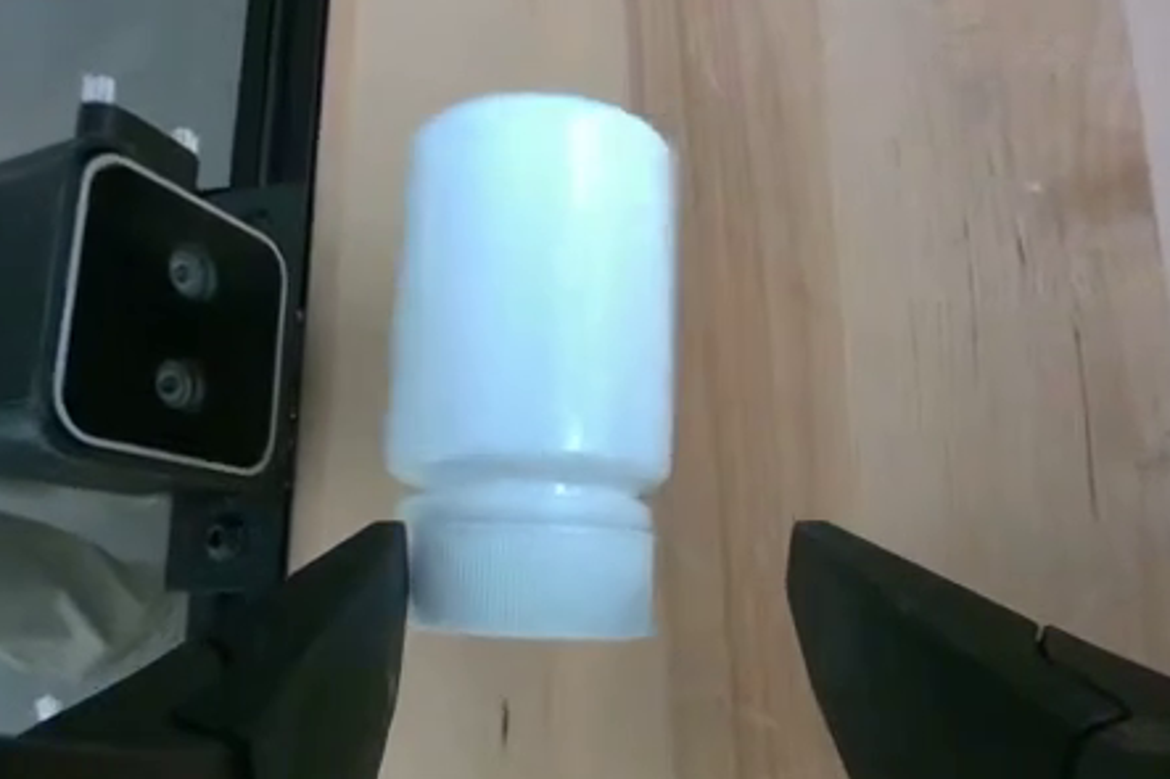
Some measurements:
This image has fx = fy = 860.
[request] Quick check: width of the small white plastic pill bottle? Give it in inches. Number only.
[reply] 1.5
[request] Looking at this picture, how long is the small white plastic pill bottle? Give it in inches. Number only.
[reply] 2.8
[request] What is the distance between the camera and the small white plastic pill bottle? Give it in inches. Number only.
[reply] 4.3
